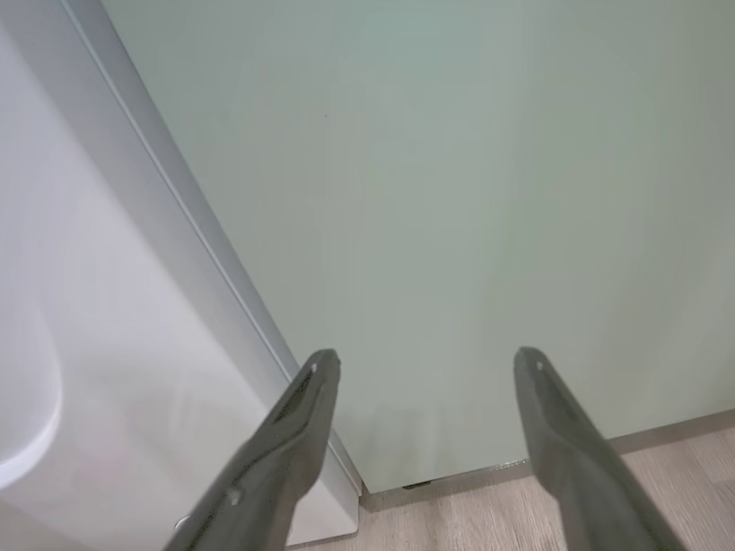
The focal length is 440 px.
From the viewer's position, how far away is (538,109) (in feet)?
0.767

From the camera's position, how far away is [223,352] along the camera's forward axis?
0.304 meters

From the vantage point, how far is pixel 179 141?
0.239 meters

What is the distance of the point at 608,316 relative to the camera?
31.9cm

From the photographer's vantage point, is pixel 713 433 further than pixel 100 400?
Yes

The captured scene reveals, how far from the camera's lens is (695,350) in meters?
0.347

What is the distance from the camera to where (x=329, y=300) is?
0.976 feet

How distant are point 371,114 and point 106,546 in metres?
0.504

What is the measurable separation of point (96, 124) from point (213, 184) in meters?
0.056

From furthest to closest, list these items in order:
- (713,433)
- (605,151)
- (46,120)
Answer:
(713,433) → (605,151) → (46,120)

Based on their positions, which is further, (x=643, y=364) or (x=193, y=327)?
(x=643, y=364)

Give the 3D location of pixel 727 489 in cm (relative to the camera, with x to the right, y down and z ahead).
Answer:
(40.1, 23.7, 41.4)

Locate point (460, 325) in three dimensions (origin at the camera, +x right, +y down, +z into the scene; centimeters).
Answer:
(6.9, 3.7, 31.6)

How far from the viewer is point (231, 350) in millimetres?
307

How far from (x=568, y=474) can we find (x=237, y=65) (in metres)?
0.220

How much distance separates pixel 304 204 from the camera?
26.0cm

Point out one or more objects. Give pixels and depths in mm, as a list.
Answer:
- cabinets [425,356]: 331 mm

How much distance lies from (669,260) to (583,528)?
300 millimetres
